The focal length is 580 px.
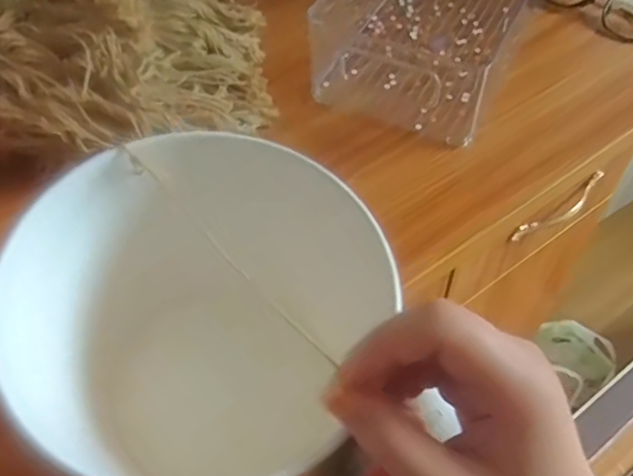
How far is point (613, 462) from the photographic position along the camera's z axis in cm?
64.5

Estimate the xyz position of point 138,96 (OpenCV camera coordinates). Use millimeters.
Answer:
(-126, -99, 443)

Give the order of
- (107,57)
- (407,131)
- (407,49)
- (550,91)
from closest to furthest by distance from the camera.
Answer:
(107,57), (407,131), (407,49), (550,91)

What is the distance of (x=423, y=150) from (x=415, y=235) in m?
0.071

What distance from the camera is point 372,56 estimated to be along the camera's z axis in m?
0.562

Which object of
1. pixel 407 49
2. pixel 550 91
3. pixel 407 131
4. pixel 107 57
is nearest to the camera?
pixel 107 57

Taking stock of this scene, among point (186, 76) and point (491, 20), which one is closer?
point (186, 76)

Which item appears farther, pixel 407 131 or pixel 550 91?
pixel 550 91

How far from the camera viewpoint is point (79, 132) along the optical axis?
43.6 centimetres

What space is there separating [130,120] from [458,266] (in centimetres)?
29.9

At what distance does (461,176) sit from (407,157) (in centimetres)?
5.0

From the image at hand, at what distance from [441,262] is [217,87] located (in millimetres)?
235

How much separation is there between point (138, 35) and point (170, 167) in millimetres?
228

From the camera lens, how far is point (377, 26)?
59.2cm

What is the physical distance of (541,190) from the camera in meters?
0.539

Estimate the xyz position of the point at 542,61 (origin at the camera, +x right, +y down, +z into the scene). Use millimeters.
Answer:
(244, -184, 636)

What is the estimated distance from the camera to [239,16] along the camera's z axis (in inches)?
20.95

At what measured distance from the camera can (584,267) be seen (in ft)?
5.696

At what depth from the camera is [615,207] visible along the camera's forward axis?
1.625m

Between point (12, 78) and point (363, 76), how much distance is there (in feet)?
0.900

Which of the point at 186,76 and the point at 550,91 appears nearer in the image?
the point at 186,76

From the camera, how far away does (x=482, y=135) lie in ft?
1.720

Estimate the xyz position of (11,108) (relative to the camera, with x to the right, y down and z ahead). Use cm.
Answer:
(-20.9, -8.6, 43.2)
